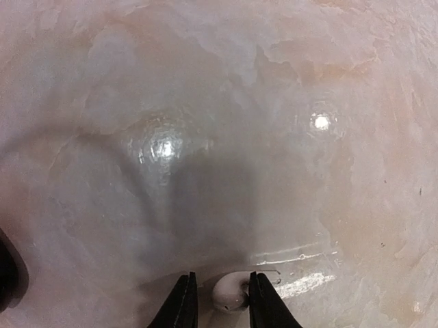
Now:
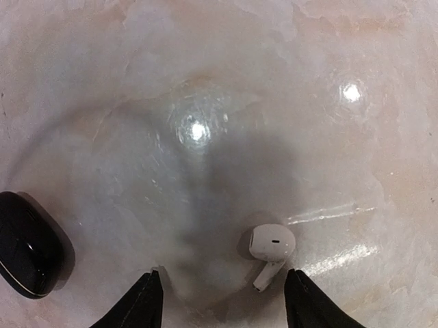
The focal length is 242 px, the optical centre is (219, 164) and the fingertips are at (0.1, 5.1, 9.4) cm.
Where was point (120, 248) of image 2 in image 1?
[72, 275]
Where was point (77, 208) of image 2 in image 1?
[32, 232]
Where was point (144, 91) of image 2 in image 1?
[101, 126]
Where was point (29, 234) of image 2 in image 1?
out of view
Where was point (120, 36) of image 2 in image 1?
[83, 65]
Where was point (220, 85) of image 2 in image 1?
[174, 126]
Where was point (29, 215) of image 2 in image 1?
out of view
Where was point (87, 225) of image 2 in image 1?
[40, 250]
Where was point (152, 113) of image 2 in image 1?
[109, 148]
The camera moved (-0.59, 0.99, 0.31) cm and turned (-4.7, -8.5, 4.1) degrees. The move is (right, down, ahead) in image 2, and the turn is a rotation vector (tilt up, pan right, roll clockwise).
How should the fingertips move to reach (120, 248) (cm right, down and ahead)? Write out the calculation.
Same point in image 1: (72, 275)
Lens distortion: too large to triangulate
Depth ≈ 9.9 cm
Right of the camera ≈ -4.5 cm
Down from the camera ≈ 3.8 cm
From the fingertips = (right, down, depth) − fingertips = (-4.5, 3.8, 9.9) − (0.1, 5.1, 9.4) = (-4.6, -1.3, 0.5) cm
Between the fingers? maybe
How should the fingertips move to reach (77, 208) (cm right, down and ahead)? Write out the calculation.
Same point in image 1: (32, 232)
Lens distortion: too large to triangulate
Depth ≈ 9.9 cm
Right of the camera ≈ -6.7 cm
Down from the camera ≈ 2.1 cm
From the fingertips = (right, down, depth) − fingertips = (-6.7, 2.1, 9.9) − (0.1, 5.1, 9.4) = (-6.8, -3.0, 0.5) cm
Between the fingers? no
